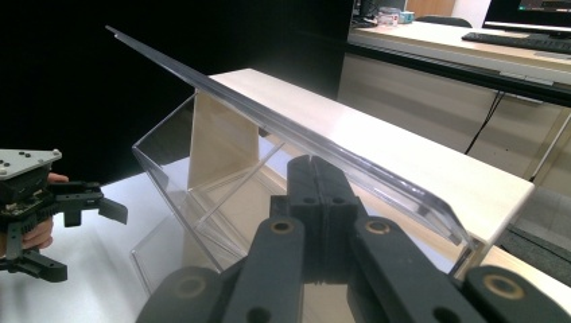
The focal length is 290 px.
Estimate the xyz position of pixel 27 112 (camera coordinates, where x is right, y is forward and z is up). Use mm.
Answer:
(-663, 748, 126)

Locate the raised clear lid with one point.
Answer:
(290, 131)

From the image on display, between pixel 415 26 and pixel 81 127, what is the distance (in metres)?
1.825

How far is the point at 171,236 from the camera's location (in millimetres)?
335

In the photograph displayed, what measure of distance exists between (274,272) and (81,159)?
1039 mm

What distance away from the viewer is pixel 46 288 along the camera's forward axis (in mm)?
373

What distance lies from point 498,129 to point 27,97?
1.693 metres

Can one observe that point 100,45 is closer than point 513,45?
Yes

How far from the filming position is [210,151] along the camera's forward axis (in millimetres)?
332

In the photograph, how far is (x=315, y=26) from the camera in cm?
125.0

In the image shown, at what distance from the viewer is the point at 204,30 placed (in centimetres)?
95.5

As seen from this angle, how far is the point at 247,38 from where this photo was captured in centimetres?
107.2

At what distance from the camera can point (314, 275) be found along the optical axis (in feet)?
0.273

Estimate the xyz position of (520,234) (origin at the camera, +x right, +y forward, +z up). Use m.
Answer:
(1.137, 1.402, -0.356)

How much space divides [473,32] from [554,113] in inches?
23.30

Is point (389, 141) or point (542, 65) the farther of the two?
point (542, 65)

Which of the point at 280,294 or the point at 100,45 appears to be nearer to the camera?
the point at 280,294

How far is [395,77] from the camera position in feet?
5.078
